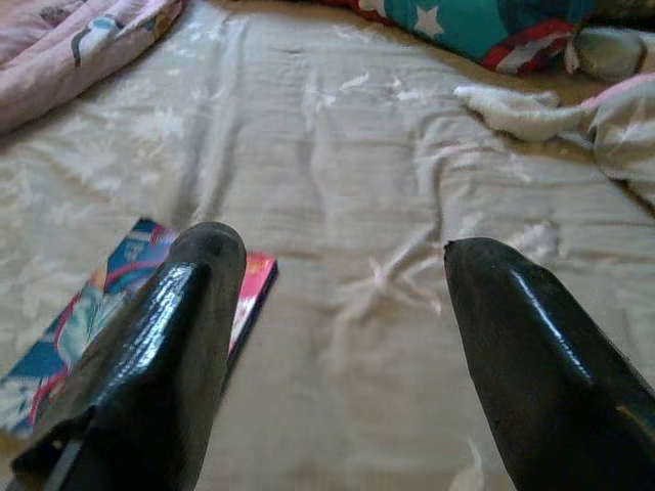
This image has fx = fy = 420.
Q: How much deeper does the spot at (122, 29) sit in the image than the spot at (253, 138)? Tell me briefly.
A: Around 101 millimeters, I think.
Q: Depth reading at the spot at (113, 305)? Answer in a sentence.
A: The depth is 340 millimeters.
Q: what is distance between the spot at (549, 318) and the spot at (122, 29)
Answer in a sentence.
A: I get 754 millimeters.
